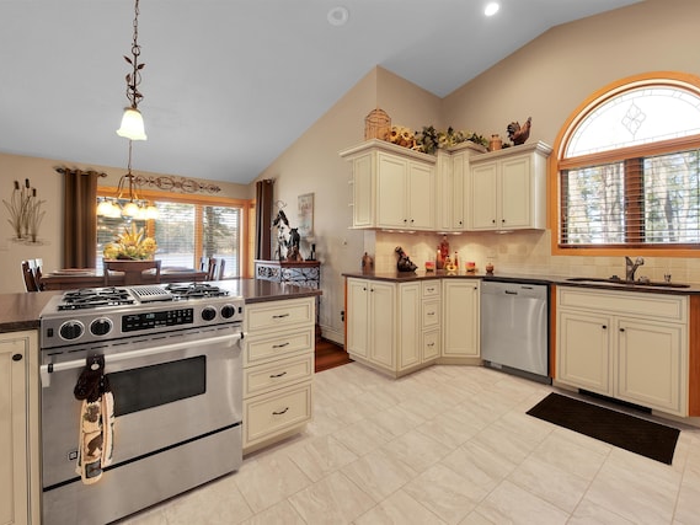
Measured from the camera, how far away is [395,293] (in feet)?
10.0

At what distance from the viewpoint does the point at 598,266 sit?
10.3 ft

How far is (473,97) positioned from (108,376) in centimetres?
458

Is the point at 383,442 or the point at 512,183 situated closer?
the point at 383,442

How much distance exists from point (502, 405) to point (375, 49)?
146 inches

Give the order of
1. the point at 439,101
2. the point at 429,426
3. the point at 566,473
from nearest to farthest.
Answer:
the point at 566,473 → the point at 429,426 → the point at 439,101

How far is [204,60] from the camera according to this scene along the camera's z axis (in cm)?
352

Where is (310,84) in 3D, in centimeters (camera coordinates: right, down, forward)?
(-48, -219, 407)

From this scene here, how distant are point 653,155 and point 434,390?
9.33 feet

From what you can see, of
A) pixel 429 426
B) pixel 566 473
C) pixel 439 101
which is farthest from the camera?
pixel 439 101

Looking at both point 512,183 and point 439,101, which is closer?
point 512,183

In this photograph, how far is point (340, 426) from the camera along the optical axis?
2.29 m

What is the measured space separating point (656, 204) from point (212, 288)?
371 cm

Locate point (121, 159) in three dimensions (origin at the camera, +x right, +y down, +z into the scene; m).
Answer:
(-3.49, -1.58, 5.13)

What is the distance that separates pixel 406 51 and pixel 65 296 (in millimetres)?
3782

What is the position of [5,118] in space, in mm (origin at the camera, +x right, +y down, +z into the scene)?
(-3985, -1669, 3920)

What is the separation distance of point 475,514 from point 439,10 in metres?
3.99

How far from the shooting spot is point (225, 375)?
5.67ft

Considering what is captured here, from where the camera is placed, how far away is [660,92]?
2.89 metres

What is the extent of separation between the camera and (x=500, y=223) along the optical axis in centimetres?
353

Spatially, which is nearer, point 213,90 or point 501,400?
point 501,400

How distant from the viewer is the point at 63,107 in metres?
3.88

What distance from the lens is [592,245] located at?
3.20 meters
